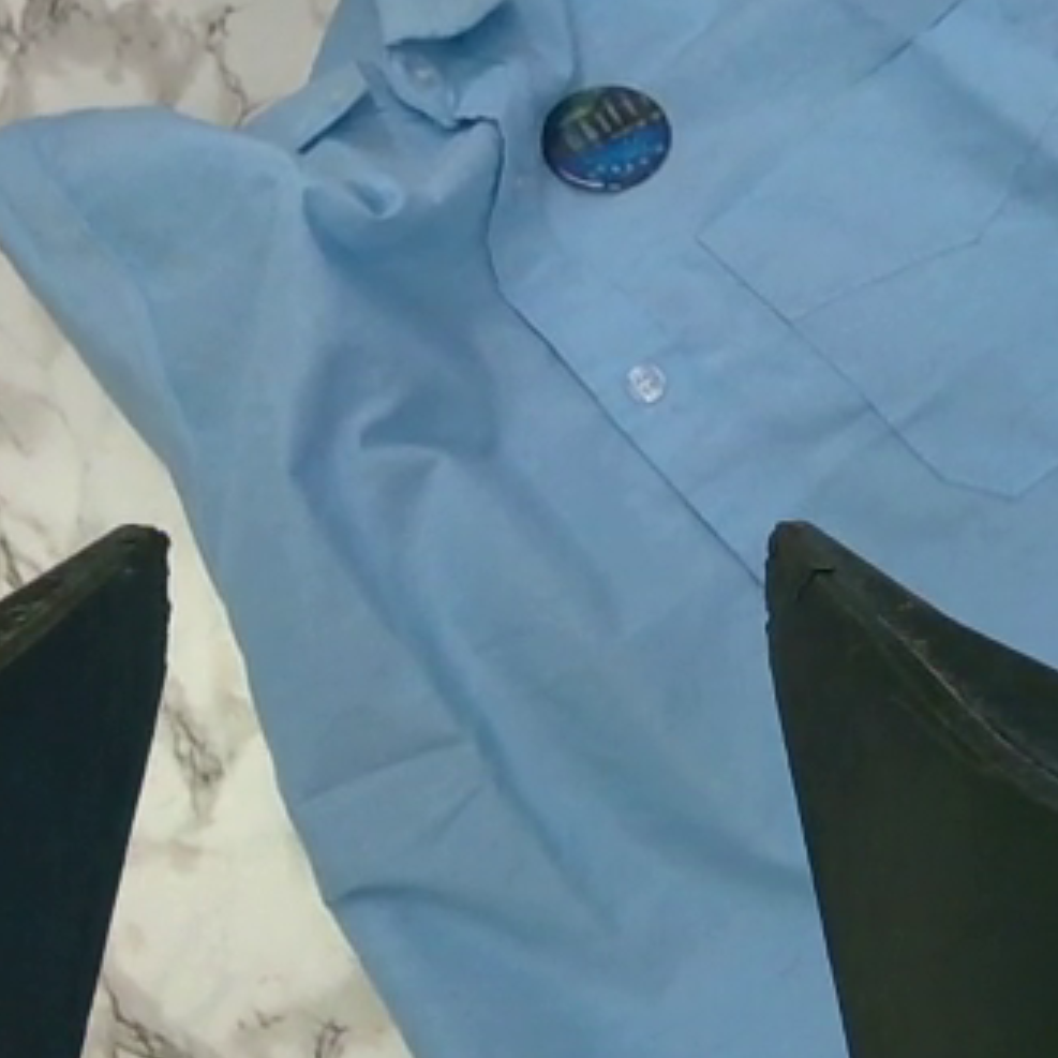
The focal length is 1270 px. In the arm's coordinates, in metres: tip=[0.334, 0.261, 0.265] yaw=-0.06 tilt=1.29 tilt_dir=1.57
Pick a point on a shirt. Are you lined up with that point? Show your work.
Shirt: pixel (831, 352)
Where the gripper would land if it went straight down: (657, 780)
Offset right in the picture: about 0.060 m
Offset up in the picture: about 0.121 m
Picture right, in the arm's axes = (cos(yaw), sin(yaw)) = (cos(-0.06), sin(-0.06)) = (0.998, -0.060)
Picture up, in the arm's axes = (-sin(yaw), cos(yaw)) = (0.060, 0.998)
Move = offset right * picture right + offset up * picture up = 0.060 * (0.998, -0.060) + 0.121 * (0.060, 0.998) = (0.067, 0.117) m
Goal = tip + move = (0.334, 0.261) + (0.067, 0.117) = (0.401, 0.378) m
Length of the move = sqrt(0.067^2 + 0.117^2) = 0.135 m
Lined up (within 0.02 m)? 0.135 >= 0.02, so no
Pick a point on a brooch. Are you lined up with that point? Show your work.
Brooch: pixel (606, 136)
Where the gripper would land if it went straight down: (657, 780)
Offset right in the picture: about -0.006 m
Offset up in the picture: about 0.213 m
Picture right, in the arm's axes = (cos(yaw), sin(yaw)) = (cos(-0.06), sin(-0.06)) = (0.998, -0.060)
Picture up, in the arm's axes = (-sin(yaw), cos(yaw)) = (0.060, 0.998)
Move = offset right * picture right + offset up * picture up = -0.006 * (0.998, -0.060) + 0.213 * (0.060, 0.998) = (0.007, 0.213) m
Goal = tip + move = (0.334, 0.261) + (0.007, 0.213) = (0.341, 0.474) m
Length of the move = sqrt(0.007^2 + 0.213^2) = 0.213 m
Lined up (within 0.02 m)? 0.213 >= 0.02, so no
